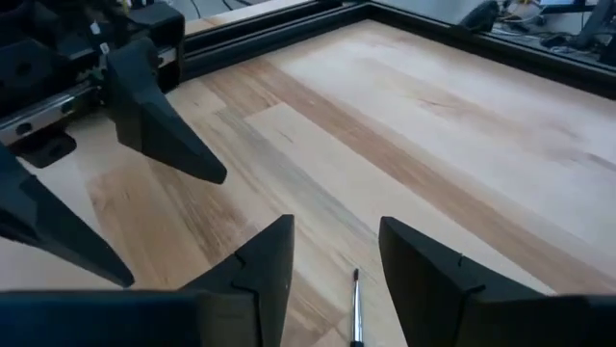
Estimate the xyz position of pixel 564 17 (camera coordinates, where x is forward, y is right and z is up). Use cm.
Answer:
(243.4, 201.0, 122.6)

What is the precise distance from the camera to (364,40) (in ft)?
1.313

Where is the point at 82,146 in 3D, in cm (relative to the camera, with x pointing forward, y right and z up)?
(26.2, -19.1, 2.4)

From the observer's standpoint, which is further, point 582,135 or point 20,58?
point 582,135

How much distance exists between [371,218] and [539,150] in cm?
15.0

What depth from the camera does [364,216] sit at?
198 millimetres

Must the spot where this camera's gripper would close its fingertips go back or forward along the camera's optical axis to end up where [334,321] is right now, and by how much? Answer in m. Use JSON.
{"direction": "forward", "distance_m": 0.043}

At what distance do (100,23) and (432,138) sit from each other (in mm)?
231

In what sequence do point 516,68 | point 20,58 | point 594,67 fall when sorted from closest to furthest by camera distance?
point 20,58 < point 594,67 < point 516,68

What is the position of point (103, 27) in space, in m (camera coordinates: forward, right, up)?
(0.155, -0.102, 0.073)

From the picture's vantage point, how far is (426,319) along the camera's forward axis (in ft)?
0.238

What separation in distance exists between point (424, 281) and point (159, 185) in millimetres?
204

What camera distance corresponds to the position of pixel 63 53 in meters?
0.141

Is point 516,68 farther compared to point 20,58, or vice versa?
point 516,68

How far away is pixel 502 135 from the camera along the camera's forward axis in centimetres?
25.2

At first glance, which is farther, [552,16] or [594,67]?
[552,16]

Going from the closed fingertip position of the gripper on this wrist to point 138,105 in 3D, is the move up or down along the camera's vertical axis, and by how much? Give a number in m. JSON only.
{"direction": "up", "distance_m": 0.052}

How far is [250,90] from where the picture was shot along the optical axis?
1.046 ft

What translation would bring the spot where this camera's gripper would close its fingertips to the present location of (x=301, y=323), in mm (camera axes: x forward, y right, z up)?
(44, -14, -54)

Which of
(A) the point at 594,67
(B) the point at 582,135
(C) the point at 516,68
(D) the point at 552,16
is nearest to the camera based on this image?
(B) the point at 582,135

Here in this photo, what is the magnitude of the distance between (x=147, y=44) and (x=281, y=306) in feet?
0.483

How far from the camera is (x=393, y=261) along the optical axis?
0.092m

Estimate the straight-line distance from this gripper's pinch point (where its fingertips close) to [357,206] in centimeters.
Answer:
9.8

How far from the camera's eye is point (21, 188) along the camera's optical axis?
11.2 centimetres

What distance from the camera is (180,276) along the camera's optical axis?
17.3 centimetres

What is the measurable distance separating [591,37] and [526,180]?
2806mm

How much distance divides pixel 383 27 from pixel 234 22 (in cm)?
20.2
